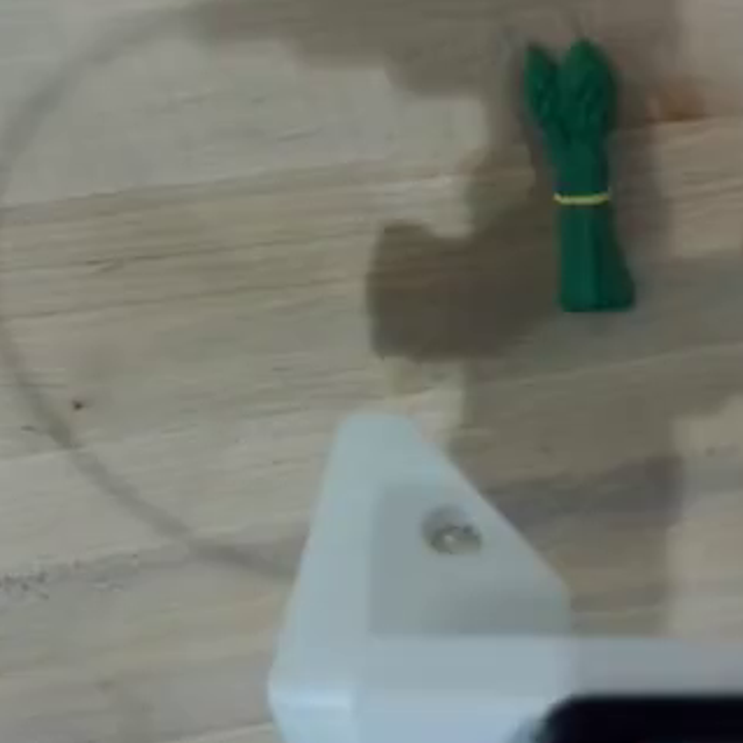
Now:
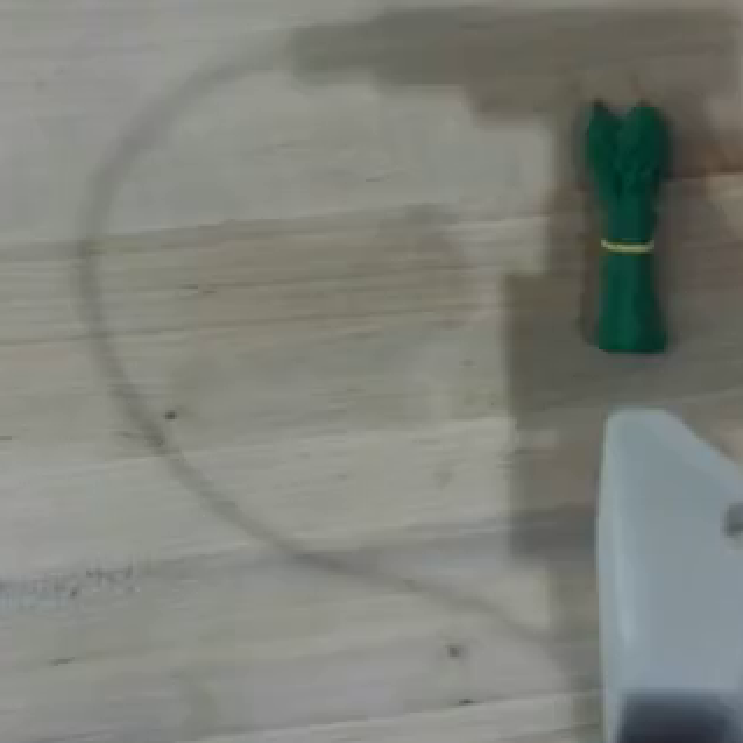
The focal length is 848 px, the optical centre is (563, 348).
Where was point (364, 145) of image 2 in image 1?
[279, 98]
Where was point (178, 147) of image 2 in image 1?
[66, 105]
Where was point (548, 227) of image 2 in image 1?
[491, 182]
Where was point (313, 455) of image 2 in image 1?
[241, 440]
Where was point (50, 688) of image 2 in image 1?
out of view
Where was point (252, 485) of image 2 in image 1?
[176, 477]
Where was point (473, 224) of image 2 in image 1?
[406, 183]
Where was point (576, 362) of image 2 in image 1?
[523, 328]
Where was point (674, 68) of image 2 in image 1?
[616, 6]
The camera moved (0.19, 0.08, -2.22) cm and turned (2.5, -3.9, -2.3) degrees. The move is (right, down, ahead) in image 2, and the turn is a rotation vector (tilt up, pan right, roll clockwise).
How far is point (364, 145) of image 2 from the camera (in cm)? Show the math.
Same point in image 1: (279, 98)
Lens distortion: small
With the camera's turn undone = (279, 98) rotated by (-2.5, 3.9, 2.3) degrees = (354, 133)
Parallax in y = 133 − 145 = -12 px
Pixels from centre = 133 − 348 = -215 px
Depth = (focal length × move down − pixels from centre × move ahead) ÷ parallax = (848 × 0.08 − (-215) × (-2.22)) ÷ (-12) = (67.84 − 477.3) ÷ (-12) = -409.46 ÷ (-12) = 34.1 cm
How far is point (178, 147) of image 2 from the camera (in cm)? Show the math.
Same point in image 1: (66, 105)
Lens distortion: small
With the camera's turn undone = (66, 105) rotated by (-2.5, 3.9, 2.3) degrees = (155, 135)
Parallax in x = 155 − 178 = -23 px
Pixels from centre = 155 − 563 = -408 px
Depth = (focal length × move right − pixels from centre × move ahead) ÷ parallax = (848 × 0.19 − (-408) × (-2.22)) ÷ (-23) = (161.12 − 905.76) ÷ (-23) = -744.64 ÷ (-23) = 32.4 cm
